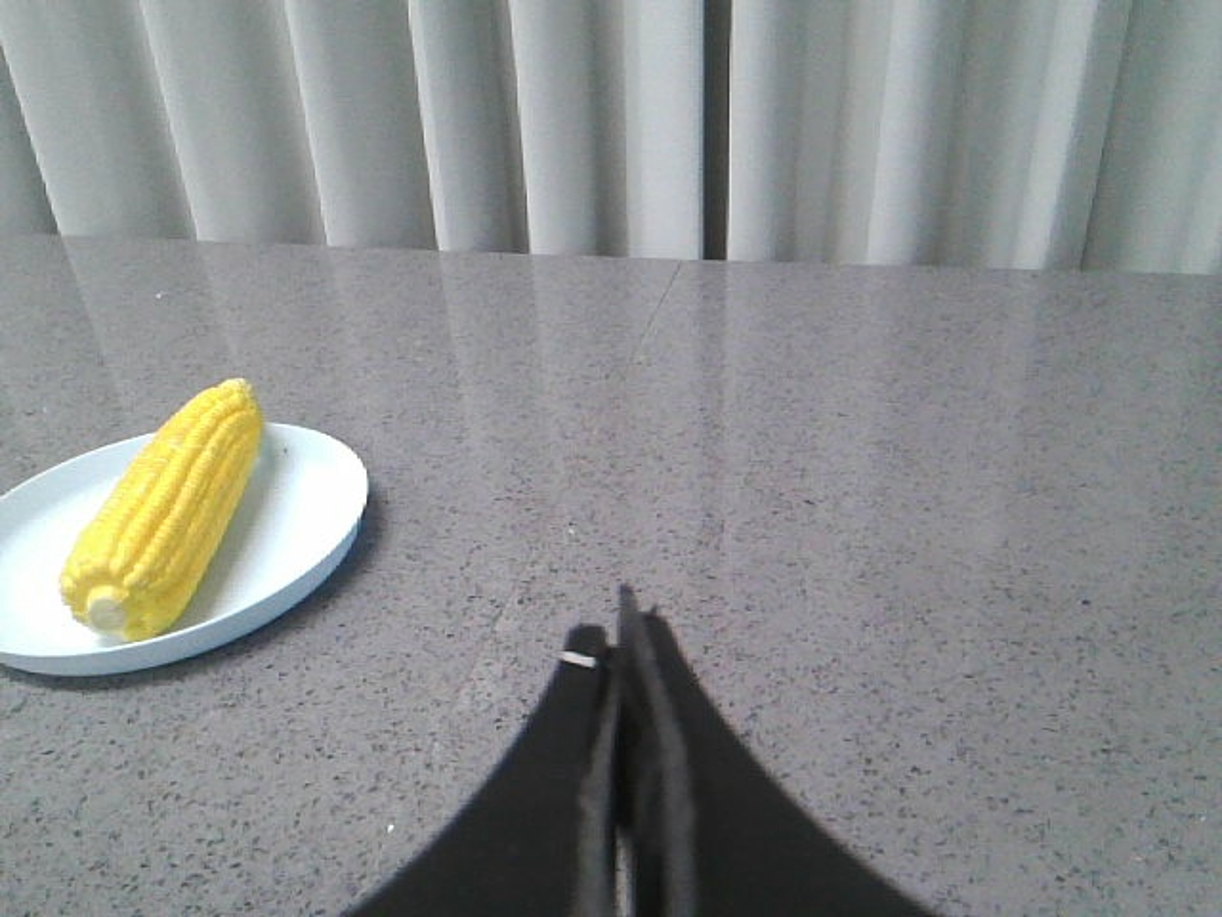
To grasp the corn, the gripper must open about 4.9 cm.
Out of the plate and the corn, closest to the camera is the corn.
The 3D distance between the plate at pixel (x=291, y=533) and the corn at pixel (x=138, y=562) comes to 8.5 cm.
